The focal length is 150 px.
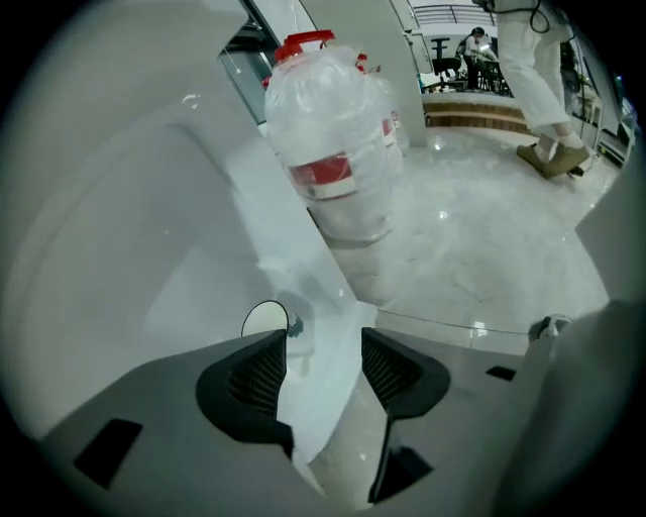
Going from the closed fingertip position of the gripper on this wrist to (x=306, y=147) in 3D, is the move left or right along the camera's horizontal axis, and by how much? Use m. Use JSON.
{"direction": "left", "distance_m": 0.043}

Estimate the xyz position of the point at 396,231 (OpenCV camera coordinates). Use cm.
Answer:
(20.8, -7.0, 41.0)

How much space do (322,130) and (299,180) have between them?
0.14 meters

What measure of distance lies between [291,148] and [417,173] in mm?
582

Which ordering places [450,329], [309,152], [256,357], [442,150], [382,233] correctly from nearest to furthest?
1. [256,357]
2. [450,329]
3. [309,152]
4. [382,233]
5. [442,150]

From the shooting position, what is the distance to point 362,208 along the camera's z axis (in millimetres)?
365

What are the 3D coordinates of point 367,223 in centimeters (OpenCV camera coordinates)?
(11.7, -8.7, 39.1)

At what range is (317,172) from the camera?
0.31 metres

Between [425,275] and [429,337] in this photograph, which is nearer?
[429,337]

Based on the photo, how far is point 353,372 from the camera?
0.714 feet

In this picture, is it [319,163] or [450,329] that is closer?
[450,329]

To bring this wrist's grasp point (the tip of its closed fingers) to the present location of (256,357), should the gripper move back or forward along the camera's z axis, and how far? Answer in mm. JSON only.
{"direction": "back", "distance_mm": 45}

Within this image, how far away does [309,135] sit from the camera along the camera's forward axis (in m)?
0.25

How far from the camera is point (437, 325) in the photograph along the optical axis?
231 millimetres

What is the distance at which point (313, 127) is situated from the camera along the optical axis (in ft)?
0.78

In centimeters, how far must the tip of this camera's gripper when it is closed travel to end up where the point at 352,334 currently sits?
16.8

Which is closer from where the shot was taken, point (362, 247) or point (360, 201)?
point (360, 201)

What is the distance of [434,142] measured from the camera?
747 millimetres

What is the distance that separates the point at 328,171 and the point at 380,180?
13.0 cm

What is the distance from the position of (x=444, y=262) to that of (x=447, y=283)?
0.185 ft

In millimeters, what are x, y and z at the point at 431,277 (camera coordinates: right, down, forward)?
(237, 46, 292)

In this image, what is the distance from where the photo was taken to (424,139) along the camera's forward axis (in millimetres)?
732

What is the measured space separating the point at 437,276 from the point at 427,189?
0.38 metres

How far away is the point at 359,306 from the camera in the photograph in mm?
277

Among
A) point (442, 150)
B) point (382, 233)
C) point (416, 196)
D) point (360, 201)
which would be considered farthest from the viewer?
point (442, 150)

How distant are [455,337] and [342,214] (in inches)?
14.38

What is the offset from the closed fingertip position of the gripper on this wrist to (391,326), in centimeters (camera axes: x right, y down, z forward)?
(12.2, 8.3, 15.5)
